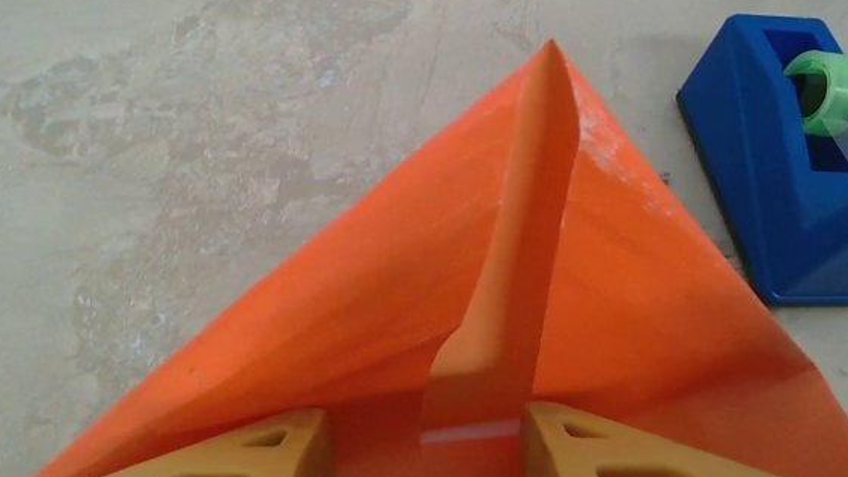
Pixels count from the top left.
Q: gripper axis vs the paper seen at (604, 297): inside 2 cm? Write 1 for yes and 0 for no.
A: 0
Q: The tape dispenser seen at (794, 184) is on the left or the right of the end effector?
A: right
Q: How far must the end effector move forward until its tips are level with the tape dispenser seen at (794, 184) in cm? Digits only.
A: 19.0
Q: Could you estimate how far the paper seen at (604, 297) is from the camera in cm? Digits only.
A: 8.7
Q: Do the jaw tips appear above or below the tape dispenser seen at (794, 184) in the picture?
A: below
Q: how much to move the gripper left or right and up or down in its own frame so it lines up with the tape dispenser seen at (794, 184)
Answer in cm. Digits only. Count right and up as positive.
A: (17.9, -3.7)
